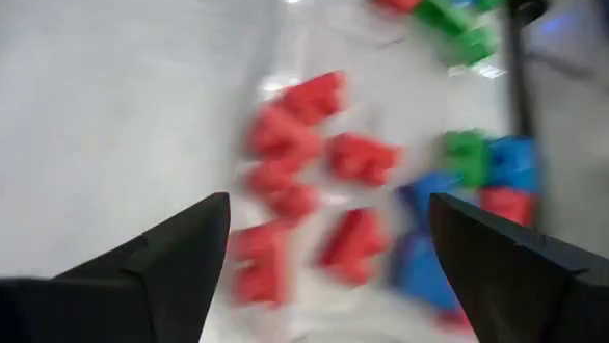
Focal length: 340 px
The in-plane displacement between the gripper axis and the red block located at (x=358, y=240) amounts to 1.7 inches to the right and 4.7 inches down.
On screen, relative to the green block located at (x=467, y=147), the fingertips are lower.
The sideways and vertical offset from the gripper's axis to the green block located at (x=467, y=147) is 7.2 inches to the right and 2.7 inches down.
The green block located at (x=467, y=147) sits 15.0 inches from the camera.
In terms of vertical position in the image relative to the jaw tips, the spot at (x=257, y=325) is further down.
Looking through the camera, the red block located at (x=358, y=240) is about 11.7 inches away.
